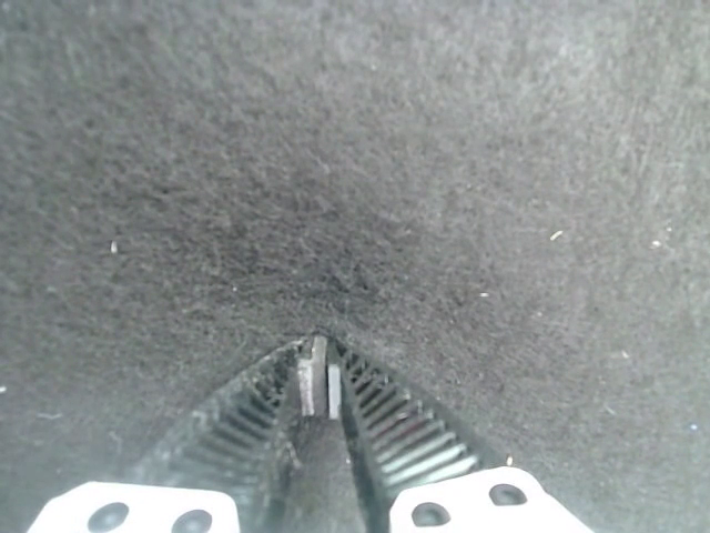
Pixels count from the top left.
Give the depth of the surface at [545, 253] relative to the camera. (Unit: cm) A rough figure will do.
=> 11 centimeters
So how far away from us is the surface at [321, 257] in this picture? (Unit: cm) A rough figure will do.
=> 11 centimeters
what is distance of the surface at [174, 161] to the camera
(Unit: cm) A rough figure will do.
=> 10 centimeters
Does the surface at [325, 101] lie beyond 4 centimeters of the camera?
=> yes
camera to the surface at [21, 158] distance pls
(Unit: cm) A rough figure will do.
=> 10 centimeters
